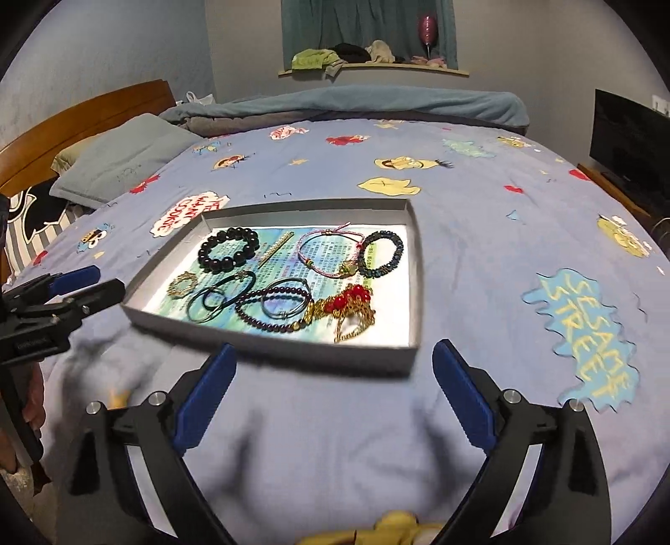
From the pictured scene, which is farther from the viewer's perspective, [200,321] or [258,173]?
[258,173]

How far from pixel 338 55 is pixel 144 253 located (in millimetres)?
2226

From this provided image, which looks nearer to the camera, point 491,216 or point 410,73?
point 491,216

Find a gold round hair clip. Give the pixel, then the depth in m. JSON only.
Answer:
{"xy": [183, 284], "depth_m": 0.264}

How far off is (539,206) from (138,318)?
0.560 m

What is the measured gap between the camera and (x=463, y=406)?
77mm

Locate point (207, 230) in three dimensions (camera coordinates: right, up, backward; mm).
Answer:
(-186, 65, -351)

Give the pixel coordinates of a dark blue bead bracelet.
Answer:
[383,253]

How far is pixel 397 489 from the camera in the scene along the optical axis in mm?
100

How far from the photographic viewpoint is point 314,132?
2.638ft

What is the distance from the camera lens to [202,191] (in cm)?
49.9

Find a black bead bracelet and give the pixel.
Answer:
(229, 253)

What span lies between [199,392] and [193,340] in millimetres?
138

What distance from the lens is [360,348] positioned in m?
0.142

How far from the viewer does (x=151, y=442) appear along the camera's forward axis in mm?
45

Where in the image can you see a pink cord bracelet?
(330, 253)

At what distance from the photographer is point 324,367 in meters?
0.167

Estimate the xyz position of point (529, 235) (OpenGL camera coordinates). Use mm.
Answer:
(248, 49, -252)

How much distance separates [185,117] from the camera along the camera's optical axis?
1.024m

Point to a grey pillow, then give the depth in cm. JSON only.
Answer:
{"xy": [122, 164], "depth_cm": 65.6}

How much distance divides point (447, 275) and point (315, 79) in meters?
2.261

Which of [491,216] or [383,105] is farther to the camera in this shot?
[383,105]

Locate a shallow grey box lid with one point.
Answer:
(413, 273)
